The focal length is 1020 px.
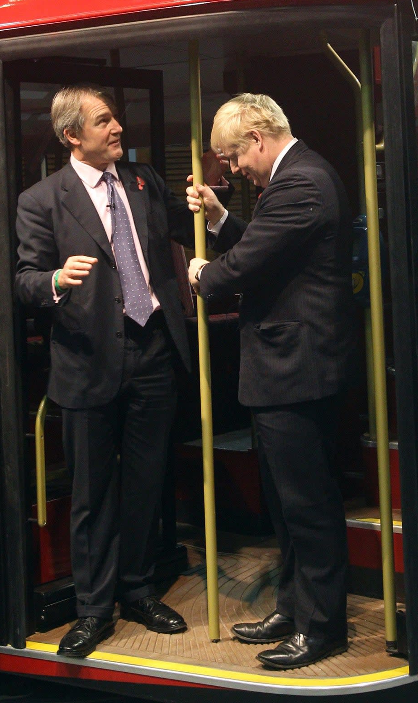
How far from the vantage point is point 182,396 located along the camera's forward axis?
180 inches

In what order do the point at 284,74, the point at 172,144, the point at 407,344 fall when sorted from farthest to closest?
the point at 172,144 > the point at 284,74 > the point at 407,344

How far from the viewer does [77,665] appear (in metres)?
3.10

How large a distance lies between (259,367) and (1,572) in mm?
1040

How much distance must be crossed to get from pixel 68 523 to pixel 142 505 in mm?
356

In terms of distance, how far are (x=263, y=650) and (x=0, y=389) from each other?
3.69 ft

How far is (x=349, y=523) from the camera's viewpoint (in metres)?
3.43

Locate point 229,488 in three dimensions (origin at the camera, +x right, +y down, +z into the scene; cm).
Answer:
(9, 58, 431)

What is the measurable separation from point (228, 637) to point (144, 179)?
4.89 feet

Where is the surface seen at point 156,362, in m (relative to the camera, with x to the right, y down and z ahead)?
(-0.17, 0.03, 3.27)

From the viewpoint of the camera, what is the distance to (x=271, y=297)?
9.68ft

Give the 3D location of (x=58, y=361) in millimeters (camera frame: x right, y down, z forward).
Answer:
(-473, 31, 3189)

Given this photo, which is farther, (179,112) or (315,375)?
(179,112)

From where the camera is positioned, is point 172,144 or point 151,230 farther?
point 172,144

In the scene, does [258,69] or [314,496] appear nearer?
[314,496]

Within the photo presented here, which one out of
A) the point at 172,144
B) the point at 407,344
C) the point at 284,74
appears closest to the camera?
the point at 407,344

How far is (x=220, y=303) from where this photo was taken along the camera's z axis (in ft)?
17.2

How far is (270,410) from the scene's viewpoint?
2.98m

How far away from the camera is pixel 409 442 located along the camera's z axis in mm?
2803

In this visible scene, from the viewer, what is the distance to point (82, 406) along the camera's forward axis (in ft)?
10.4

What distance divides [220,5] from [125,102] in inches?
38.0

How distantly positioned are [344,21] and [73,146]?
961 mm

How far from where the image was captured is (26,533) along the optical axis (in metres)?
3.18
